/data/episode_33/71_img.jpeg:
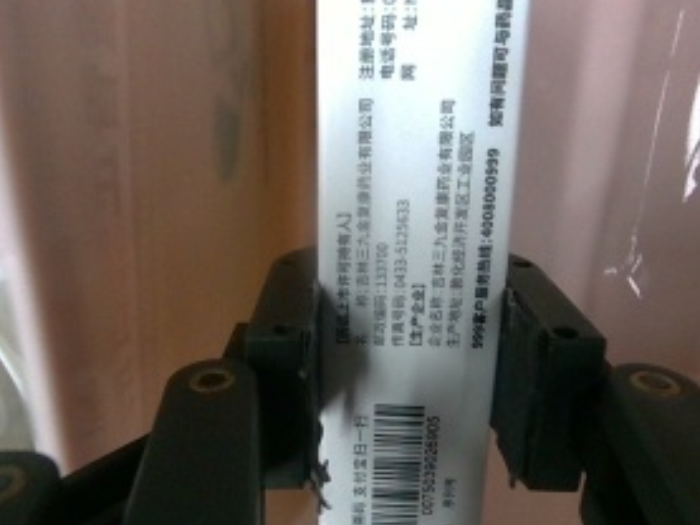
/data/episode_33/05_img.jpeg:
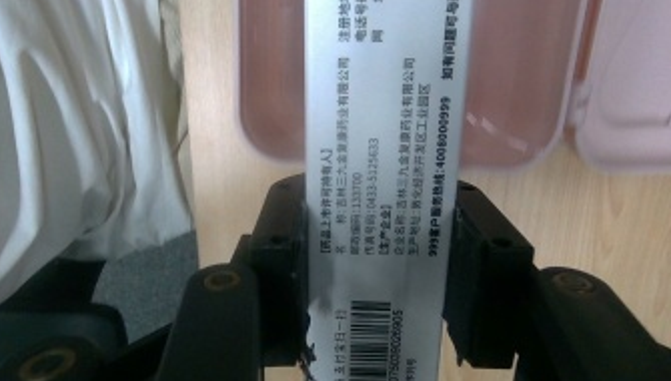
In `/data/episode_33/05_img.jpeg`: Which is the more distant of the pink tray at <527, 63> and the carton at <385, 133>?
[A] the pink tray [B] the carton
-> [A]
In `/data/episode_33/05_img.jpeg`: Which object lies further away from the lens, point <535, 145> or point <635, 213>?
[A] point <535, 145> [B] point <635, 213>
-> [B]
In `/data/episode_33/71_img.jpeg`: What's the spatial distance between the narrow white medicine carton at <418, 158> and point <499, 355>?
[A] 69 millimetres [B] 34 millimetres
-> [B]
